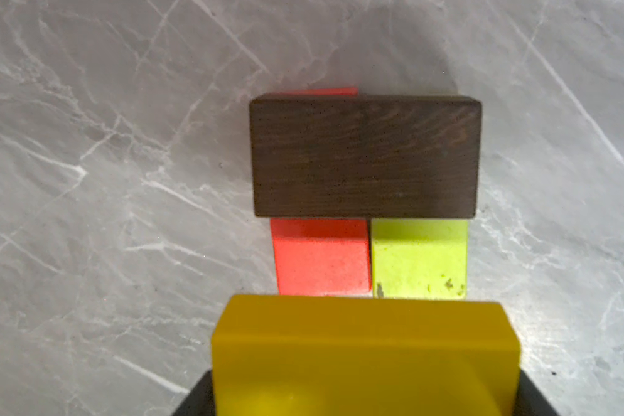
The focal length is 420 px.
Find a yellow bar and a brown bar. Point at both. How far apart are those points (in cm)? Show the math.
Yellow bar: at (348, 383), depth ~ 8.3 cm
Brown bar: at (348, 155), depth ~ 10.9 cm
Gap in the image plane ~ 4.2 cm
Depth gap = 10.9 - 8.3 = 2.6 cm
Total distance = sqrt(gap in the image plane**2 + depth gap**2) = sqrt(4.2**2 + 2.6**2) = 4.9 cm
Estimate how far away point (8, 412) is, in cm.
16.1
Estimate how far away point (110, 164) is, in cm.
14.1
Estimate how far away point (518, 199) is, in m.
0.144
